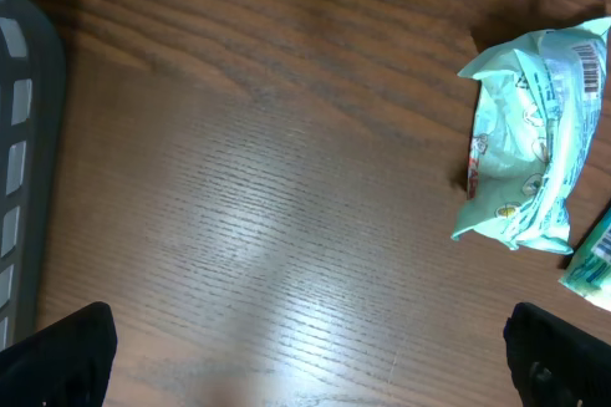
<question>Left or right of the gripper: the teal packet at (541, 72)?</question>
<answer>right</answer>
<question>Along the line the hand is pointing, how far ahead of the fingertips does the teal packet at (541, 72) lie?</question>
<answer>11.5 centimeters</answer>
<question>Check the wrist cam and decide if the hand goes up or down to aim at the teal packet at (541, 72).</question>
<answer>up</answer>
